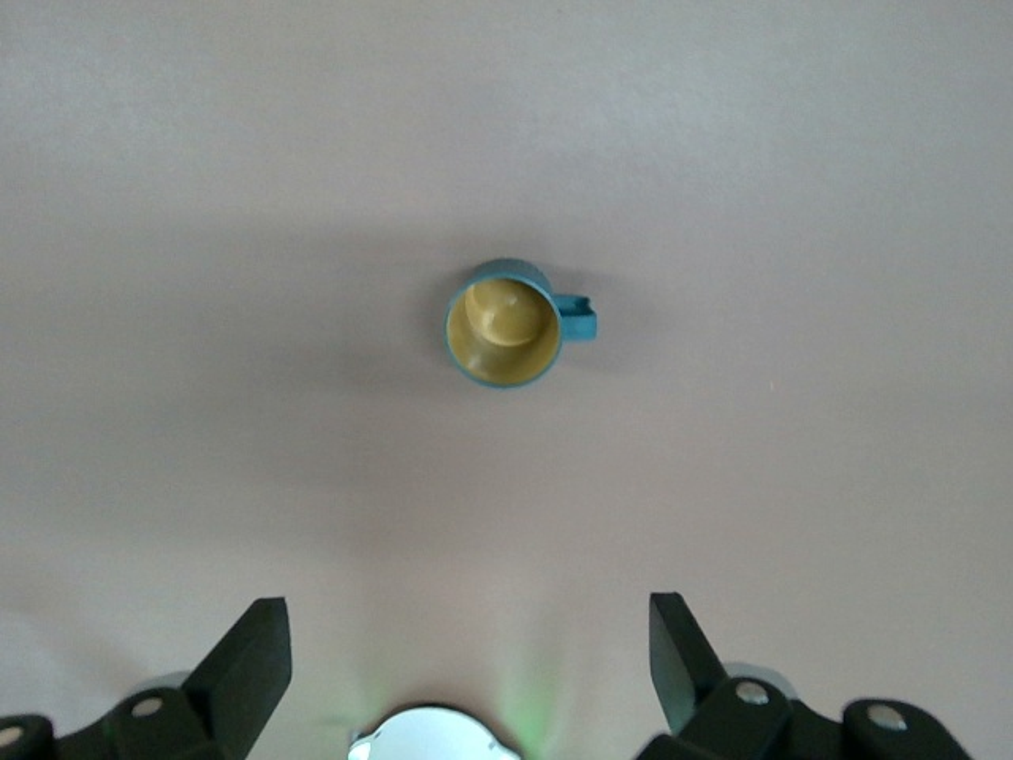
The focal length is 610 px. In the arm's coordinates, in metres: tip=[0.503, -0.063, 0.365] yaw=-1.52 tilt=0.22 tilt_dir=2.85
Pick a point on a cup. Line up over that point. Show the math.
Cup: at (508, 325)
Spot straight below the gripper: (525, 315)
Error right in the picture ≈ -0.014 m
Error up in the picture ≈ -0.008 m
Picture right, in the arm's axes = (cos(yaw), sin(yaw)) = (cos(-1.52), sin(-1.52)) = (0.051, -0.999)
Picture up, in the arm's axes = (-sin(yaw), cos(yaw)) = (0.999, 0.051)
Move = error right × picture right + error up × picture up = -0.014 × (0.051, -0.999) + (-0.008) × (0.999, 0.051) = (-0.009, 0.014) m
Target = tip + move = (0.503, -0.063) + (-0.009, 0.014) = (0.494, -0.049) m
Length of the move = √((-0.009)² + 0.014²) = 0.017 m
Lined up before the move (within 0.02 m)? 0.017 < 0.02, so yes
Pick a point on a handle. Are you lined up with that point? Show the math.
Handle: at (578, 315)
Spot straight below the gripper: (525, 315)
Error right in the picture ≈ 0.041 m
Error up in the picture ≈ 0.011 m
Picture right, in the arm's axes = (cos(yaw), sin(yaw)) = (cos(-1.52), sin(-1.52)) = (0.051, -0.999)
Picture up, in the arm's axes = (-sin(yaw), cos(yaw)) = (0.999, 0.051)
Move = error right × picture right + error up × picture up = 0.041 × (0.051, -0.999) + 0.011 × (0.999, 0.051) = (0.013, -0.040) m
Target = tip + move = (0.503, -0.063) + (0.013, -0.040) = (0.516, -0.103) m
Length of the move = √(0.013² + (-0.040)²) = 0.042 m
Lined up (within 0.02 m)? 0.042 ≥ 0.02, so no
